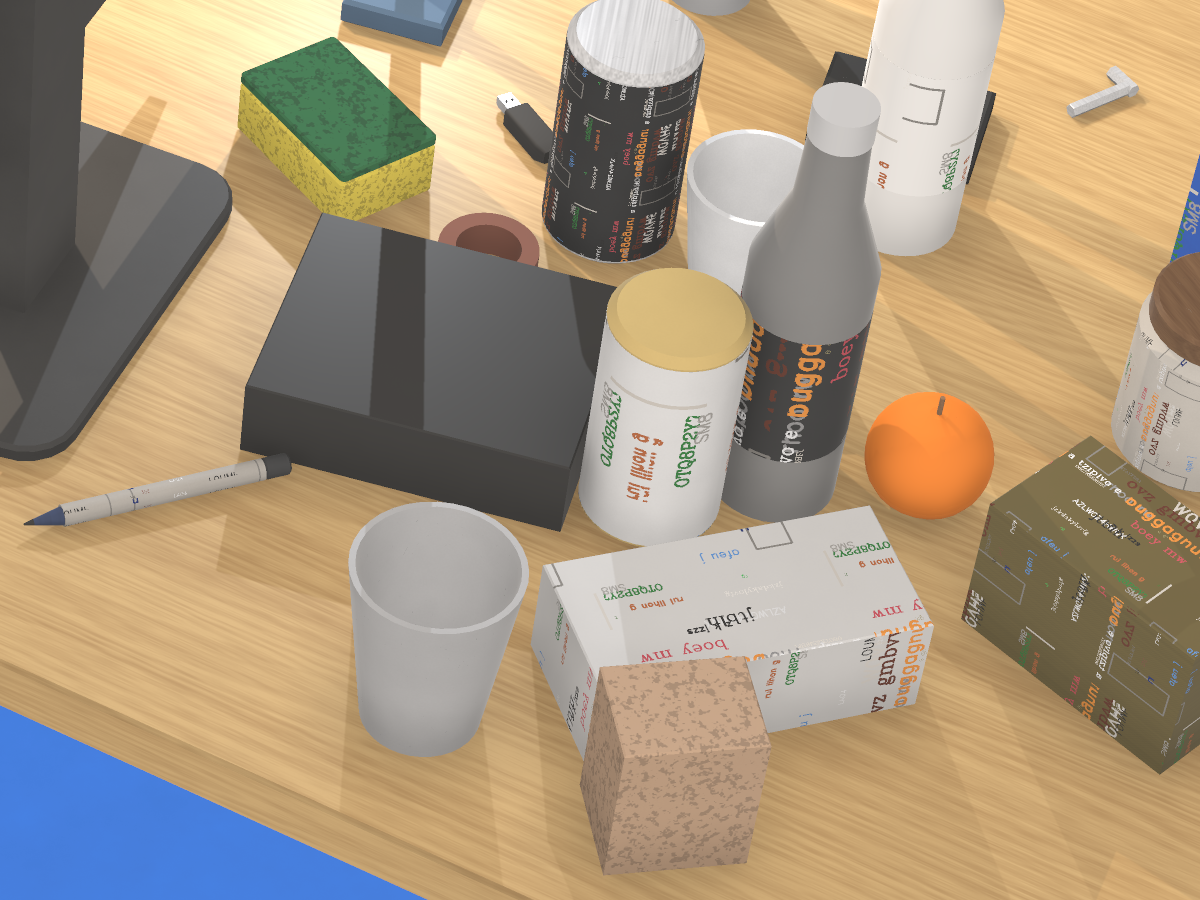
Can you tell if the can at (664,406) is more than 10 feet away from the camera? no
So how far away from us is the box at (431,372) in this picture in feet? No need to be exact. 7 feet
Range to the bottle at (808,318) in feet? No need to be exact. 7 feet
